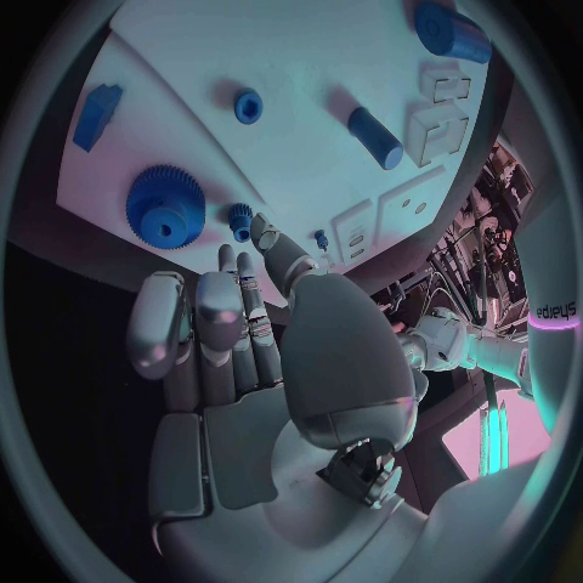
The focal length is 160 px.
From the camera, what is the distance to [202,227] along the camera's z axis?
11.6 centimetres

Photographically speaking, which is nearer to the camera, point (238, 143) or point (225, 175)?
point (238, 143)

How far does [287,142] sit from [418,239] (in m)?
0.406

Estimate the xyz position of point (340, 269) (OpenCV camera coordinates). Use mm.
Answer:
(103, -35, 307)

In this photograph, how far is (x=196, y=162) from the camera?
0.083 m

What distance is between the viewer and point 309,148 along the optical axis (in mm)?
93

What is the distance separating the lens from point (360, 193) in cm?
15.5

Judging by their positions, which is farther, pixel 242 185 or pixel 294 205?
pixel 294 205

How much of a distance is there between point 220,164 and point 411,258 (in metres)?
0.548

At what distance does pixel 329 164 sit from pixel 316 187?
0.077 ft

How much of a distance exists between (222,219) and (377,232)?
21.8 centimetres

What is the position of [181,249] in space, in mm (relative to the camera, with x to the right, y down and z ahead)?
(-103, -33, 136)

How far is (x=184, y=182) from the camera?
83 mm

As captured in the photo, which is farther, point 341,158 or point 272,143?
point 341,158

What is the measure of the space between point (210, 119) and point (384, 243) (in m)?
0.303

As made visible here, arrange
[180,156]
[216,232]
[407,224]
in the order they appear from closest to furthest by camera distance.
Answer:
[180,156], [216,232], [407,224]

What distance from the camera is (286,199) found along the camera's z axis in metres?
0.130

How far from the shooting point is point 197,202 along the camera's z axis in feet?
0.321

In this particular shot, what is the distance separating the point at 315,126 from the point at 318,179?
0.042 meters

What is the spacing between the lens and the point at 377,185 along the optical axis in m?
0.150

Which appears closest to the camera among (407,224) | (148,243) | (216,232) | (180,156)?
(180,156)

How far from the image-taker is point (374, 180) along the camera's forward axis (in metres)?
0.143

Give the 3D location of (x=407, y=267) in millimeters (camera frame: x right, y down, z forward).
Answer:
(440, -70, 503)
